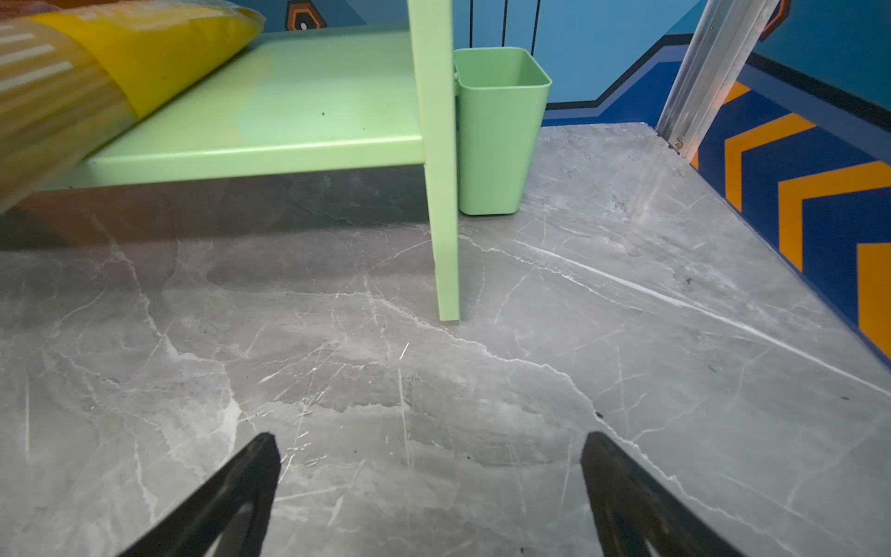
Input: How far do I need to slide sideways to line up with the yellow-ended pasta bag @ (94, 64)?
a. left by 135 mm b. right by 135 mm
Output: a
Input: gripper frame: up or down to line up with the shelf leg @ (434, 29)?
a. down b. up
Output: b
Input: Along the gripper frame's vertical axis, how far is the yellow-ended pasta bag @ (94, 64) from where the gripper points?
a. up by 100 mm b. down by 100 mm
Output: a
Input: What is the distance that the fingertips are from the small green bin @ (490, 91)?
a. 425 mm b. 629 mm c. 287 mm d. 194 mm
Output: d
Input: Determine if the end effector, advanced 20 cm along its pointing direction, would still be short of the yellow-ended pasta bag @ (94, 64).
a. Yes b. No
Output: b
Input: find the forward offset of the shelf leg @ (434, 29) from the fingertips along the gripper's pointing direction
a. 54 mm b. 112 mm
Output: a
